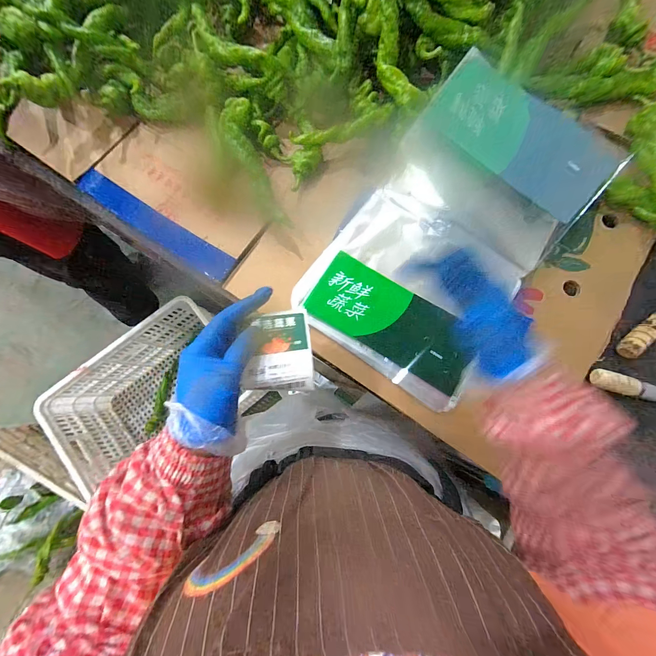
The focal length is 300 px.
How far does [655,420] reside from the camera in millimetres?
376

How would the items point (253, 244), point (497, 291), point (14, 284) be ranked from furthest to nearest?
1. point (14, 284)
2. point (253, 244)
3. point (497, 291)

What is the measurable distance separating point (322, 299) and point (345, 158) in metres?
0.227

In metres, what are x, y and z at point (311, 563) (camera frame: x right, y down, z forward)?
(-0.010, 0.137, 0.172)

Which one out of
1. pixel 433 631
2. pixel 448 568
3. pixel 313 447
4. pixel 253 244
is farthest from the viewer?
pixel 253 244

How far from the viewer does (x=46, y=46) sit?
1.256ft

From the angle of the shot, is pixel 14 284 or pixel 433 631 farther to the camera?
pixel 14 284

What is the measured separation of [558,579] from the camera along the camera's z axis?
23.1 centimetres

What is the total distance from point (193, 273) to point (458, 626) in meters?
0.469

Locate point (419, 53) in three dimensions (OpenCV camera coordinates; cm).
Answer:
(12.6, -37.7, 40.7)

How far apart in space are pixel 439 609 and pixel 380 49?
56.3cm

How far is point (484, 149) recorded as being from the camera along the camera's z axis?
0.382m

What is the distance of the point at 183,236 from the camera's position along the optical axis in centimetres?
44.4

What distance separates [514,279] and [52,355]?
1.823 m

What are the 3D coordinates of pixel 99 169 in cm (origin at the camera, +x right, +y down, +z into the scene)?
(-35.4, -24.5, 45.8)

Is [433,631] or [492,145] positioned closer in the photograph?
[433,631]

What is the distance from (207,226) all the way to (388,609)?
18.75 inches

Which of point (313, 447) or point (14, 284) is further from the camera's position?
point (14, 284)

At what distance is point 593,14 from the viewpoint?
0.445m

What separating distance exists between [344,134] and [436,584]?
1.628 feet

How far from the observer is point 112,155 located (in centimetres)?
46.6

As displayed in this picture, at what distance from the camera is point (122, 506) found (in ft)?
0.683

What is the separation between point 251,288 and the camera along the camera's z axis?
43.3 centimetres
